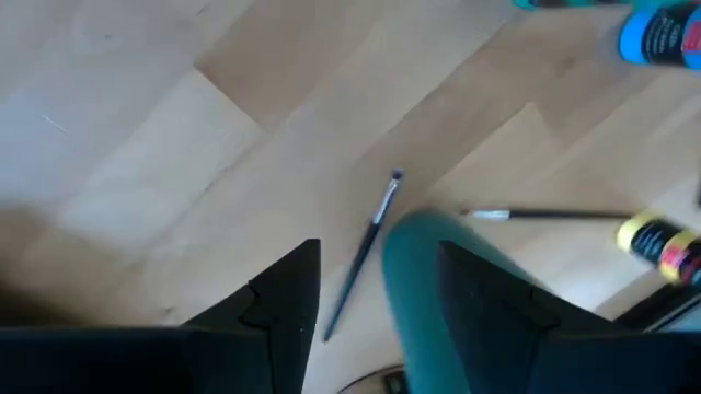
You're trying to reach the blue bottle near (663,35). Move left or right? Right, as far as I can tell.
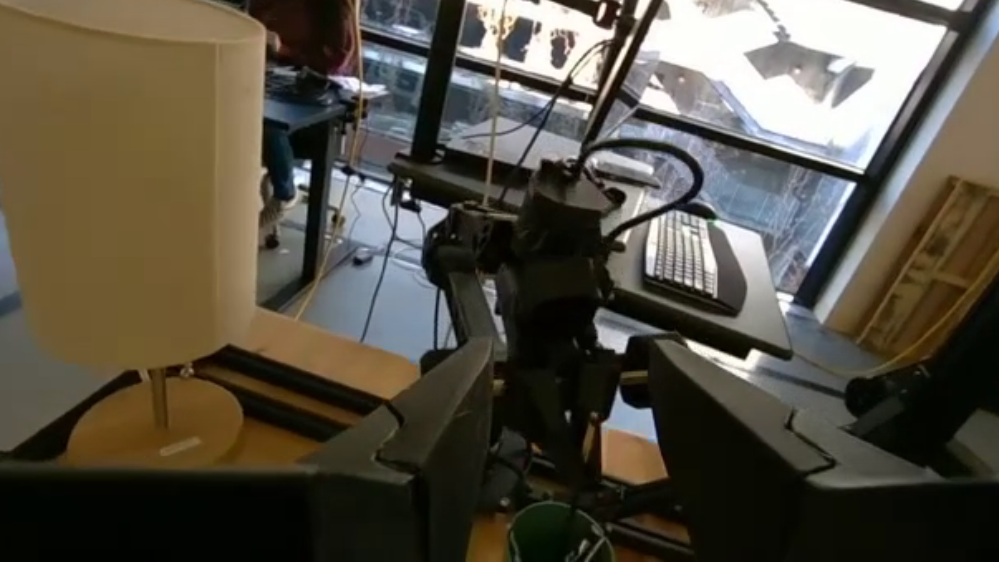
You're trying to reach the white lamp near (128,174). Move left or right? Left, as far as I can tell.
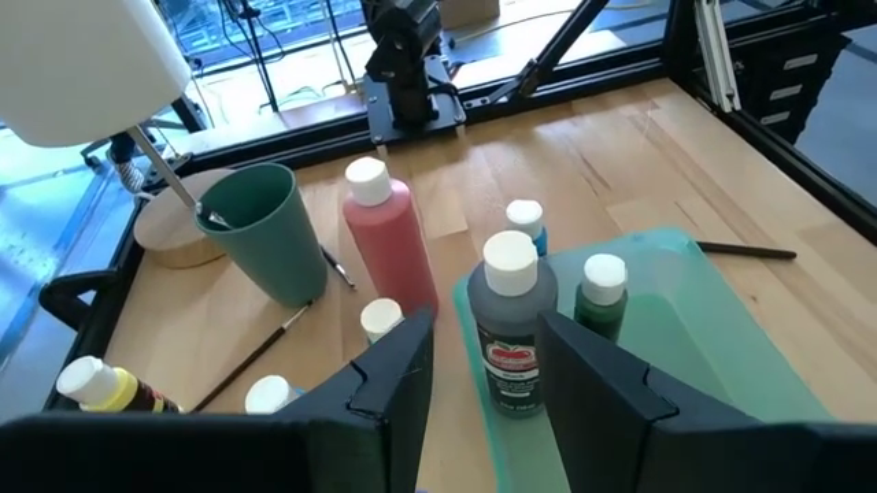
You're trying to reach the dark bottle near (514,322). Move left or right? Right, as far as I can tell.
